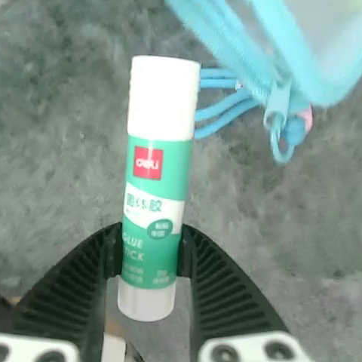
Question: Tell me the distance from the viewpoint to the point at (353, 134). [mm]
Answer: The point at (353, 134) sits 229 mm from the camera.

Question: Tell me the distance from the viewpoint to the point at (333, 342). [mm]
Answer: The point at (333, 342) sits 277 mm from the camera.

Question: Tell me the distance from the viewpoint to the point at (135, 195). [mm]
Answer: The point at (135, 195) sits 112 mm from the camera.

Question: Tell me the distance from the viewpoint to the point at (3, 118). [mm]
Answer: The point at (3, 118) sits 212 mm from the camera.

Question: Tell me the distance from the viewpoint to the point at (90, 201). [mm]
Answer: The point at (90, 201) sits 231 mm from the camera.

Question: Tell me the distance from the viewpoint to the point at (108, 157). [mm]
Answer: The point at (108, 157) sits 223 mm from the camera.

